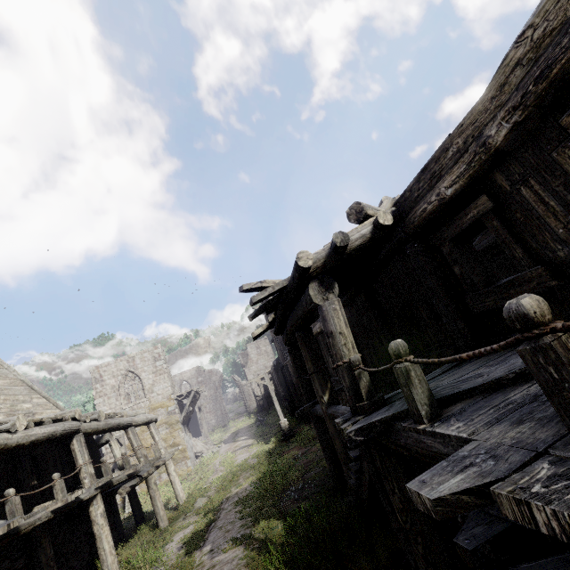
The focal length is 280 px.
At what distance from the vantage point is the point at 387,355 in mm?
7590

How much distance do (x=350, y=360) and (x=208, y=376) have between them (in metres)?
49.7

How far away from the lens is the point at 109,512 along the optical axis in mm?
12977

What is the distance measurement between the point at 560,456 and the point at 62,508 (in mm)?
11492

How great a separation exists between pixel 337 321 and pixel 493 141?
314 centimetres

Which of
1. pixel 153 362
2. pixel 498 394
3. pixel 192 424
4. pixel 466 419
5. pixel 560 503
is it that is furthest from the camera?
pixel 192 424

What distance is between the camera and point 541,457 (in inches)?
58.2

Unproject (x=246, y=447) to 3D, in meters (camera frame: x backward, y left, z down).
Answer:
(-22.97, 3.12, 13.10)

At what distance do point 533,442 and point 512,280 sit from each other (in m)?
2.85

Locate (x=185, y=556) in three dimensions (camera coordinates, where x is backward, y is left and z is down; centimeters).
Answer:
(-783, 273, 745)

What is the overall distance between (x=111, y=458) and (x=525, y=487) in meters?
29.5

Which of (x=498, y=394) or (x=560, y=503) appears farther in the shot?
(x=498, y=394)

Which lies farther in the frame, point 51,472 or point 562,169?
point 51,472

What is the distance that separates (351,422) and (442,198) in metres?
3.62

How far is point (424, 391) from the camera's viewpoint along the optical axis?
2.74m

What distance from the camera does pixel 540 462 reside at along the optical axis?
1.44 m

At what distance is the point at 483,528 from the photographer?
5.94 ft

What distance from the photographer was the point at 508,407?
7.21 feet

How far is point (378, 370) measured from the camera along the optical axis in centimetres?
356

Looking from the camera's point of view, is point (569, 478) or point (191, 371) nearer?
point (569, 478)

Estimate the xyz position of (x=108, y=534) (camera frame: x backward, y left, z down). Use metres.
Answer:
(-9.18, 5.69, 8.05)

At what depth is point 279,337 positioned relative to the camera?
24.8 m

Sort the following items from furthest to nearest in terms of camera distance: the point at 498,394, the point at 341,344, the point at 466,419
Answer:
1. the point at 341,344
2. the point at 498,394
3. the point at 466,419
